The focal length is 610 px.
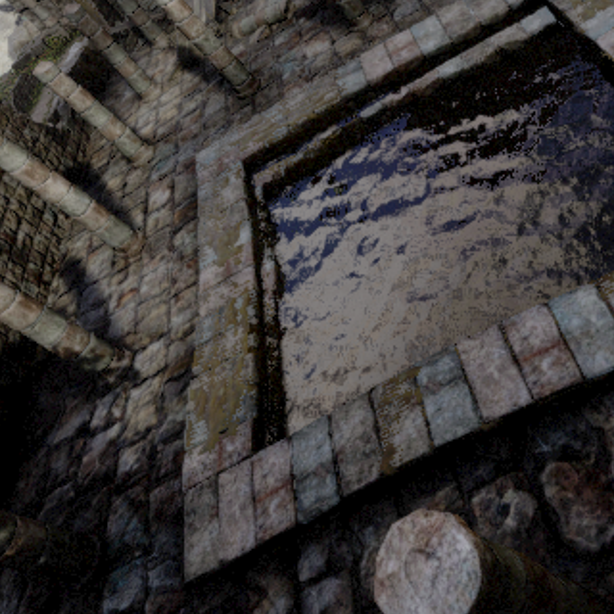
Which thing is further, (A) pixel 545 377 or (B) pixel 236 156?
(B) pixel 236 156

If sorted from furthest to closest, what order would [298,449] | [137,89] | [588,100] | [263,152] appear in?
1. [137,89]
2. [263,152]
3. [588,100]
4. [298,449]

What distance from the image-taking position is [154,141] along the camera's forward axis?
17881 mm

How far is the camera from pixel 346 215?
1198 centimetres

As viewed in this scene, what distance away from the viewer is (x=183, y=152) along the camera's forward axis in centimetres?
1647

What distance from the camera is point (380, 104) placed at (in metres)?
13.1

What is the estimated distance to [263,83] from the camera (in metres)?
16.1

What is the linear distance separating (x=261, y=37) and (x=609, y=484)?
15.6m

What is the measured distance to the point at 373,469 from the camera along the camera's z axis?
811cm

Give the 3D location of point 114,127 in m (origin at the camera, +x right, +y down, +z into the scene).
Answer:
(-4.86, -4.71, 16.52)

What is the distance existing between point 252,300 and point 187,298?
2.19m

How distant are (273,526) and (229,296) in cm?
443

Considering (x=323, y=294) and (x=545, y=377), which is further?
(x=323, y=294)

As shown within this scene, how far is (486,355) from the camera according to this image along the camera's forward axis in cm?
783

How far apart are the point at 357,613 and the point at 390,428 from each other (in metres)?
2.04

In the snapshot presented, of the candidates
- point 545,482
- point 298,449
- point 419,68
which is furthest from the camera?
point 419,68

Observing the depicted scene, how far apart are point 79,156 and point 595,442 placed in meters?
17.5

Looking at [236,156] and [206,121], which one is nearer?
[236,156]

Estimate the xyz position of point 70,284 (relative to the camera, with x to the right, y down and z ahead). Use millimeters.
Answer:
(-5405, -664, 15899)

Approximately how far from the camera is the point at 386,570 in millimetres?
3469

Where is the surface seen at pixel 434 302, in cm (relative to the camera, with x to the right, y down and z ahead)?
(202, -8, 958)

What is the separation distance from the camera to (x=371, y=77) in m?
12.8

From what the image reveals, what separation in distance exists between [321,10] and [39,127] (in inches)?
341
